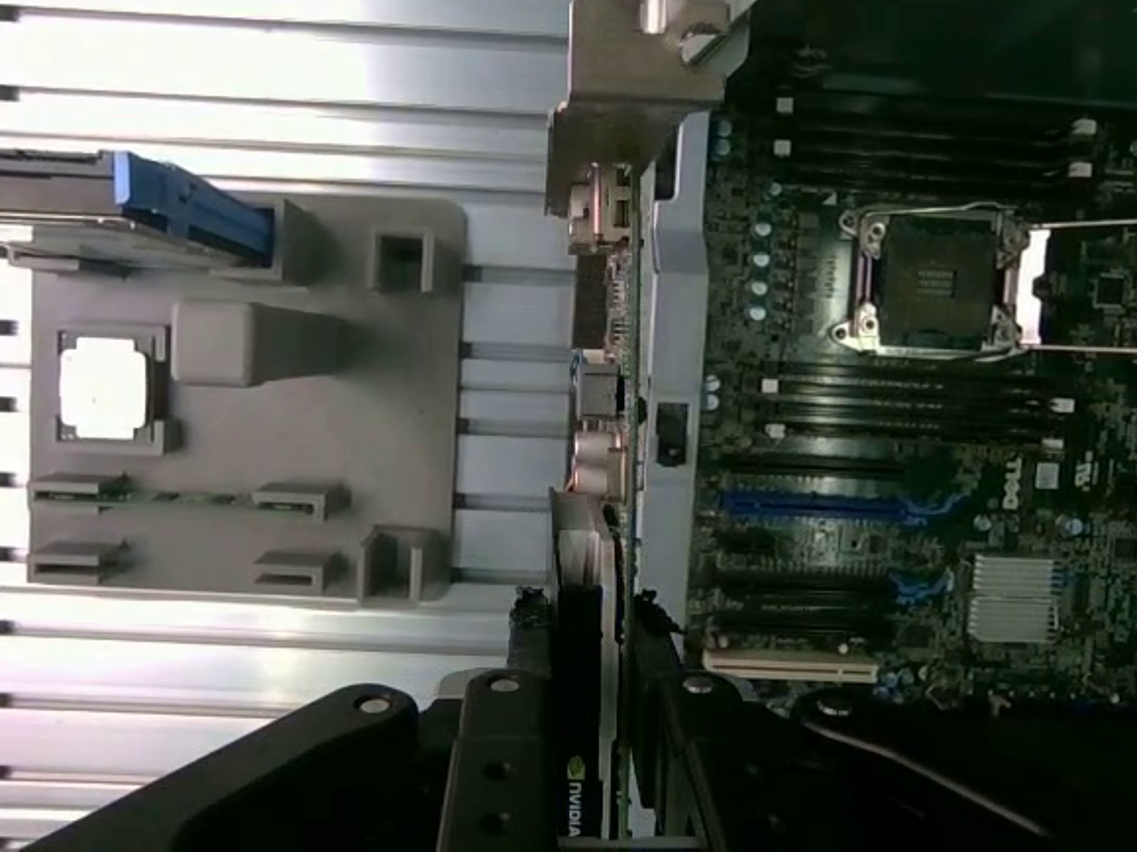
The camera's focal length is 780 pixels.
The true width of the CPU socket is 3 inches.
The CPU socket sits 15 inches from the camera.
